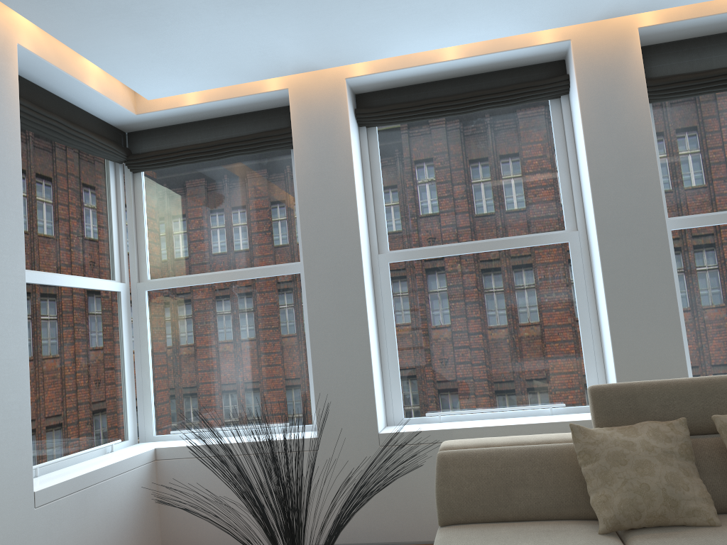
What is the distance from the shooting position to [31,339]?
3.66 m

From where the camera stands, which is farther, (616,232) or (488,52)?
(488,52)

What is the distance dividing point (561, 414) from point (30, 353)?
10.7 feet

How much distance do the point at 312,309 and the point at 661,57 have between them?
2.80 meters

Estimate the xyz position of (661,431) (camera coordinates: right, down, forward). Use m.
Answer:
(1.33, 0.71, 2.82)

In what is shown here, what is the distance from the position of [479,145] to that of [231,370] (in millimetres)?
2362

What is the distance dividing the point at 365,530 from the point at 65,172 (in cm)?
304

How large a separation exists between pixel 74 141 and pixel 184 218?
3.10 ft

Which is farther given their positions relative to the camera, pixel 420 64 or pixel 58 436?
pixel 420 64

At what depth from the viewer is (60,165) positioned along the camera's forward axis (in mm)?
4158

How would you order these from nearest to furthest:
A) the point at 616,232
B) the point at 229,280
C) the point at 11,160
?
the point at 11,160
the point at 616,232
the point at 229,280

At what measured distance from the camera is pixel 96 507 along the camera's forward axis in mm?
3565

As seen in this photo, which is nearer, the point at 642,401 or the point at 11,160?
the point at 642,401

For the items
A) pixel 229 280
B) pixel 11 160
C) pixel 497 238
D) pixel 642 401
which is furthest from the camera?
pixel 229 280

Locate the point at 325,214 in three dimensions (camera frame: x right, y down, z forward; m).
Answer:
(-0.25, -0.38, 4.14)

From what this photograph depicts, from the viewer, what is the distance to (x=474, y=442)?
126 inches

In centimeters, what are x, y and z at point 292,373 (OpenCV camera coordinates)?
(-50, 71, 444)

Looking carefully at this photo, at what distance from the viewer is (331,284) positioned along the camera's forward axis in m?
4.09

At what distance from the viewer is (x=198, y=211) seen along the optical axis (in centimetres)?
472

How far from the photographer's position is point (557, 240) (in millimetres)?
4154

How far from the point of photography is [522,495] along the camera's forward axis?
287cm

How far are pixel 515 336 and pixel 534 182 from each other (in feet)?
3.42

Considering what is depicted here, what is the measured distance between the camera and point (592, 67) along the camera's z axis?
3.88 metres
